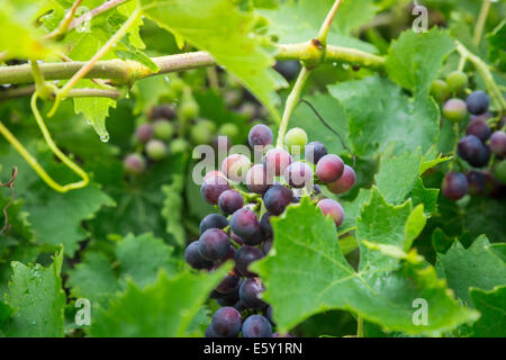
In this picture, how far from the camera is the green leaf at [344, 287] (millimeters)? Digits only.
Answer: 427
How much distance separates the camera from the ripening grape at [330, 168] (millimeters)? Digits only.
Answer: 483
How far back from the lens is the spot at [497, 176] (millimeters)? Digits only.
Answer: 607
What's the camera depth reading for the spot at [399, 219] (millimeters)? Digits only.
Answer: 448
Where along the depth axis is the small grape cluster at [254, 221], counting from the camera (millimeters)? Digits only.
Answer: 466
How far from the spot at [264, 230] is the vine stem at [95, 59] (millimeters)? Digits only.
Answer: 123
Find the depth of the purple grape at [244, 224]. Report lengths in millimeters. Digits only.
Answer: 463
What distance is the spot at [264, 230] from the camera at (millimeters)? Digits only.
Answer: 467
